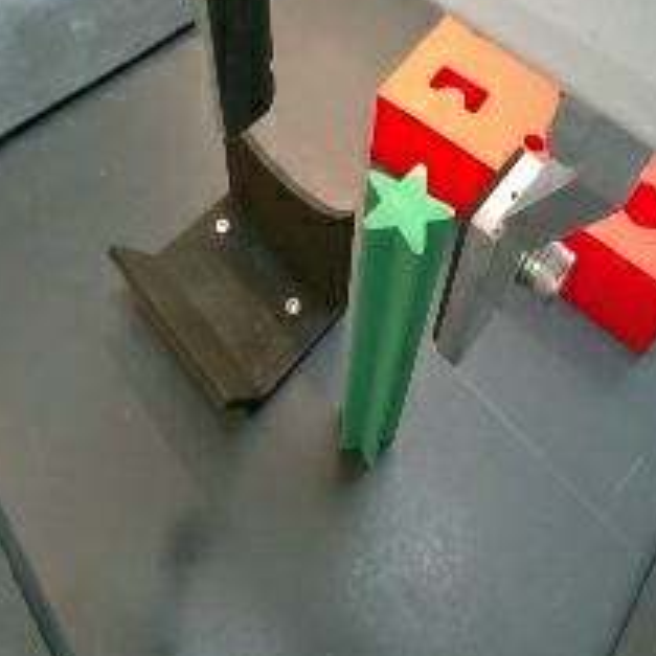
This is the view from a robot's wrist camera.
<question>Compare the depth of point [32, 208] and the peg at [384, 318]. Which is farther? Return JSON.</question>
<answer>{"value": "point [32, 208]"}</answer>
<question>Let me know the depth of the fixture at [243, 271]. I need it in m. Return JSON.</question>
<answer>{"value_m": 0.344}</answer>
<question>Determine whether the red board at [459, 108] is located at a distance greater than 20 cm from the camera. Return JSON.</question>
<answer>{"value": true}</answer>
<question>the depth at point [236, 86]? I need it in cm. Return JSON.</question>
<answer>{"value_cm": 16.0}</answer>
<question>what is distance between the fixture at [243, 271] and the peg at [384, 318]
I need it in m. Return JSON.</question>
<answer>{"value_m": 0.157}</answer>
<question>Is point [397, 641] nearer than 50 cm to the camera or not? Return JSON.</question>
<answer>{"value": true}</answer>
